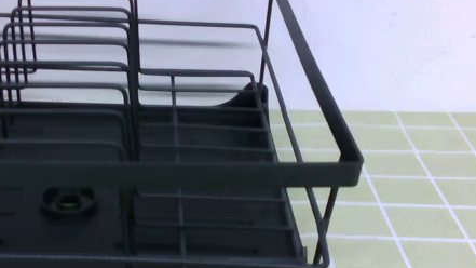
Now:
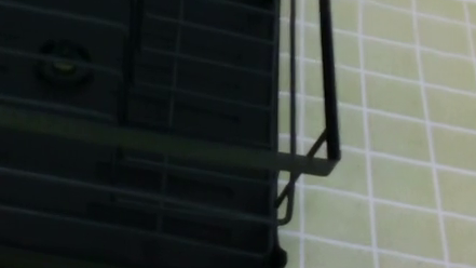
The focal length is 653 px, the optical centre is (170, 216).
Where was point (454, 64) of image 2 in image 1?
[457, 158]
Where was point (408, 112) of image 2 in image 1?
[425, 201]
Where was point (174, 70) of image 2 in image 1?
[178, 194]
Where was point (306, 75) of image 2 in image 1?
hidden
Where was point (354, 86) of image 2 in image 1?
[363, 188]
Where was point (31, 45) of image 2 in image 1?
[35, 195]
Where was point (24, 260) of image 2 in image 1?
out of view
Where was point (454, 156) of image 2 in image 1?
out of view
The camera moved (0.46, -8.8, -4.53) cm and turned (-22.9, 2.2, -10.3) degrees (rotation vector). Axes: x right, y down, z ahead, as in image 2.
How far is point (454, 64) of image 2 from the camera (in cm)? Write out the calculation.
Same point in image 1: (457, 158)
Lens distortion: small
Corrected for the turn = (457, 158) rotated by (22.9, -2.2, 10.3) degrees = (487, -67)
Parallax in y = -67 − 64 = -131 px
Pixels from centre = -67 − 216 = -283 px
Depth = (focal length × move down − pixels from centre × move ahead) / parallax = (653 × (-8.8) − (-283) × (-4.53)) / (-131) = (-5746.4 − 1281.99) / (-131) = -7028.39 / (-131) = 53.7 cm
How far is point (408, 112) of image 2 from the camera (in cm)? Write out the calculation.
Same point in image 1: (425, 201)
Lens distortion: small
Corrected for the turn = (425, 201) rotated by (22.9, -2.2, 10.3) degrees = (438, -24)
Parallax in y = -24 − 112 = -136 px
Pixels from centre = -24 − 216 = -240 px
Depth = (focal length × move down − pixels from centre × move ahead) / parallax = (653 × (-8.8) − (-240) × (-4.53)) / (-136) = (-5746.4 − 1087.2) / (-136) = -6833.6 / (-136) = 50.2 cm
